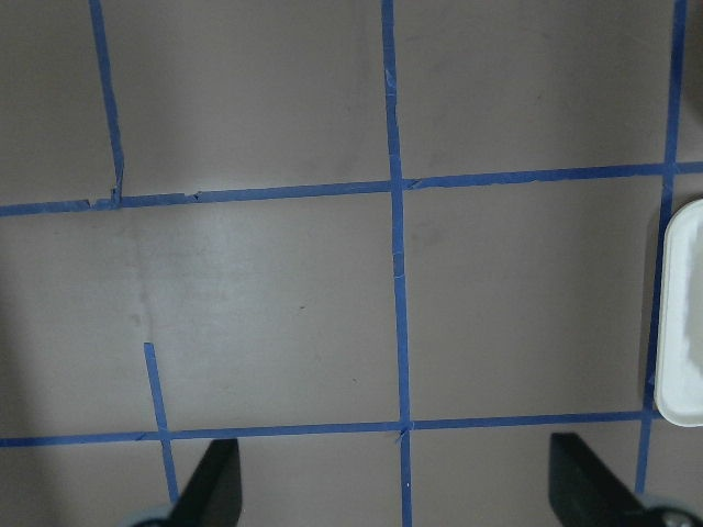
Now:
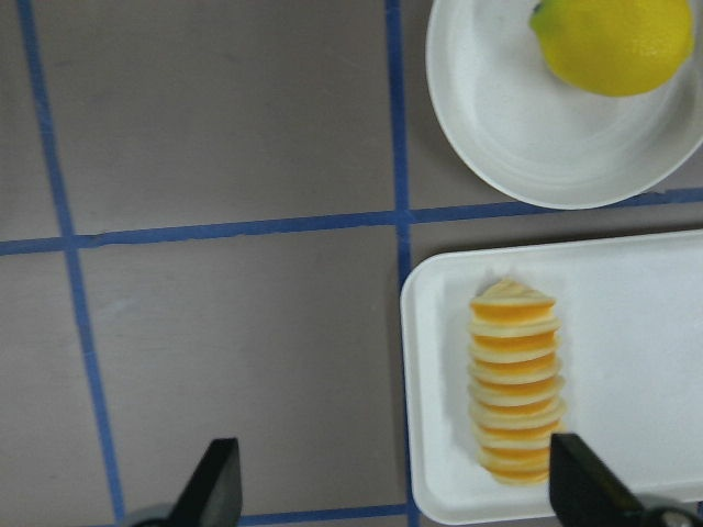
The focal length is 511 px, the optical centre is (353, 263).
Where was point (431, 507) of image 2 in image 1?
[668, 414]
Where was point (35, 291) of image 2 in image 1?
[362, 224]
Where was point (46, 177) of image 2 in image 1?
[386, 131]
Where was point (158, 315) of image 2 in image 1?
[459, 246]
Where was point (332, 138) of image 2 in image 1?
[620, 102]
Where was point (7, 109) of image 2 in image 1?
[362, 76]
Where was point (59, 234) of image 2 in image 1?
[390, 178]
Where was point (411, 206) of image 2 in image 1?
[677, 160]
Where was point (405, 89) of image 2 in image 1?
[684, 63]
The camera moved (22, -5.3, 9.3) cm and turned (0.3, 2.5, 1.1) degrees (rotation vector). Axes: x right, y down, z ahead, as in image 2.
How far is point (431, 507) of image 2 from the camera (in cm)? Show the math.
Match in image 1: (668, 414)
Lens distortion: small
Without the rotation = (668, 414) rotated by (-0.3, -2.5, -1.1) degrees = (641, 407)
Parallax in x = 641 - 431 = 210 px
Pixels from centre = 641 - 353 = 288 px
Depth = (focal length * move right - pixels from centre * move ahead) / parallax = (511 * 22 - 288 * 9.3) / 210 = (11242 - 2678.4) / 210 = 8563.6 / 210 = 40.8 cm
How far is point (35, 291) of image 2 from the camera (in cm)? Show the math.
Match in image 1: (362, 224)
Lens distortion: small
Without the rotation = (362, 224) rotated by (-0.3, -2.5, -1.1) degrees = (339, 227)
Parallax in x = 339 - 35 = 304 px
Pixels from centre = 339 - 353 = -14 px
Depth = (focal length * move right - pixels from centre * move ahead) / parallax = (511 * 22 - (-14) * 9.3) / 304 = (11242 - (-130.2)) / 304 = 11372.2 / 304 = 37.4 cm
